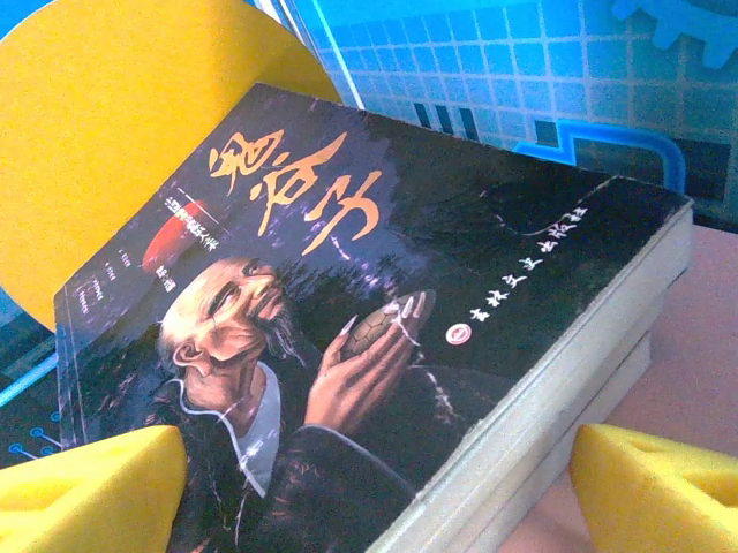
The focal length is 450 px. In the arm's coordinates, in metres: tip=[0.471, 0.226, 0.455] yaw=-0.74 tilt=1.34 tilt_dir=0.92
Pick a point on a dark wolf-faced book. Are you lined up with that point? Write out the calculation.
Dark wolf-faced book: pixel (364, 304)
Going straight down, the gripper lands at: (377, 448)
Offset right in the image ≈ 0.000 m
Offset up in the image ≈ 0.035 m
Image right, in the arm's axes = (cos(yaw), sin(yaw)) = (cos(-0.74), sin(-0.74)) = (0.738, -0.674)
Image up, in the arm's axes = (-sin(yaw), cos(yaw)) = (0.674, 0.738)
Move = offset right * image right + offset up * image up = 0.000 * (0.738, -0.674) + 0.035 * (0.674, 0.738) = (0.024, 0.026) m
Goal = tip + move = (0.471, 0.226) + (0.024, 0.026) = (0.495, 0.252) m
Length of the move = sqrt(0.024^2 + 0.026^2) = 0.035 m
Lined up (within 0.02 m)? 0.035 >= 0.02, so no
